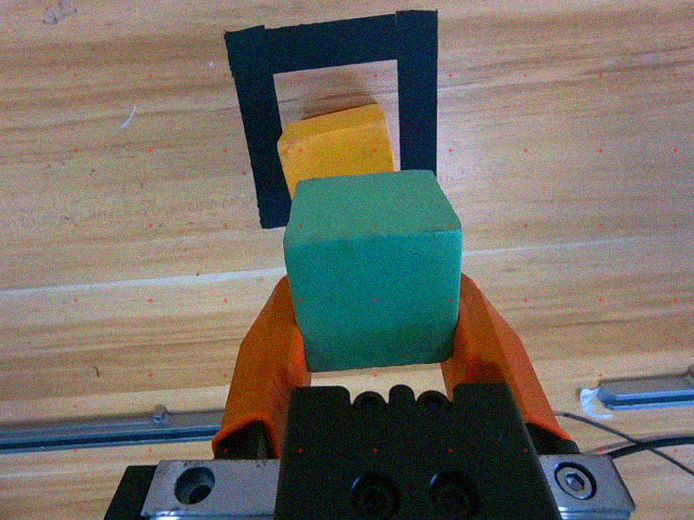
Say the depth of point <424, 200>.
approximately 10.8 centimetres
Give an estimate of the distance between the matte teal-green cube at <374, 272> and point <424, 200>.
approximately 2.3 centimetres
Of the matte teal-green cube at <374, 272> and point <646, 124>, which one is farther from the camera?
point <646, 124>
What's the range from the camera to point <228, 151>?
approximately 23.1 centimetres
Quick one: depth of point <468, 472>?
approximately 6.5 centimetres
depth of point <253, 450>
approximately 8.2 centimetres
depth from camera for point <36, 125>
approximately 22.3 centimetres
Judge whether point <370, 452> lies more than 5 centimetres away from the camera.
yes
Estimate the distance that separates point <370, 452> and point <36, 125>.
approximately 25.1 centimetres
